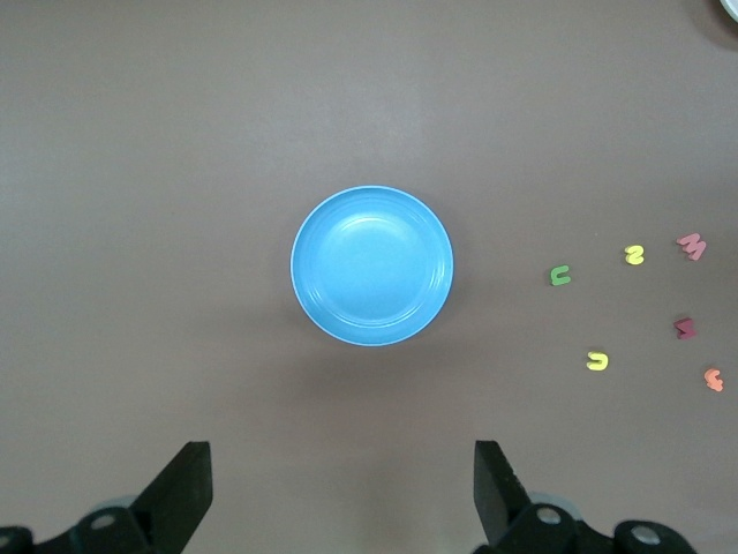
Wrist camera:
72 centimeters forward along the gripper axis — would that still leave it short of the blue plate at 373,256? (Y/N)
N.

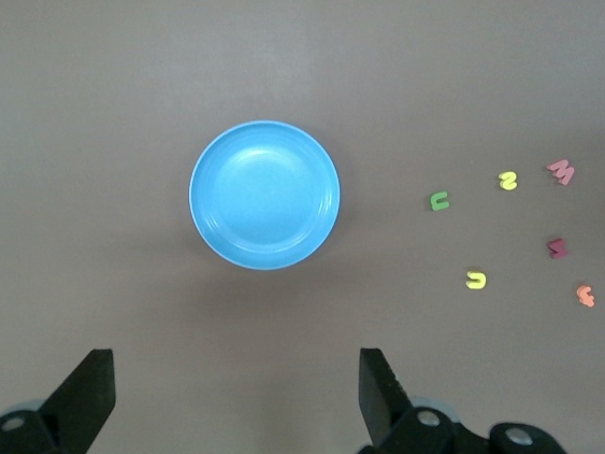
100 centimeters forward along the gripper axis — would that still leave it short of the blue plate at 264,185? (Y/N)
N.

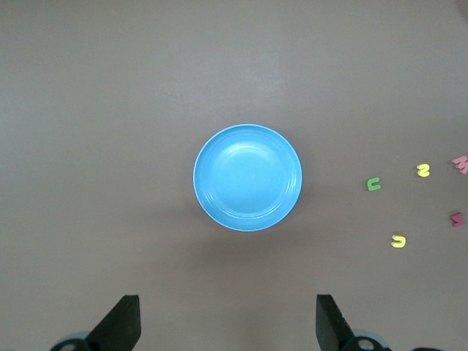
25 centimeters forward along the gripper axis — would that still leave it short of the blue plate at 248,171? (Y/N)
Y.

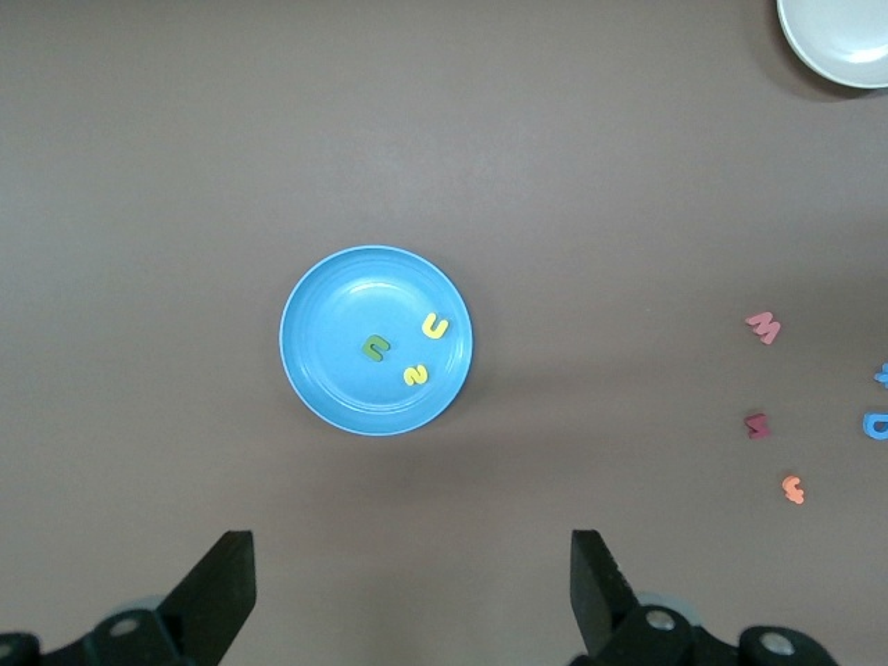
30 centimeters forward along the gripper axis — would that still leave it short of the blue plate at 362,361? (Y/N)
Y.

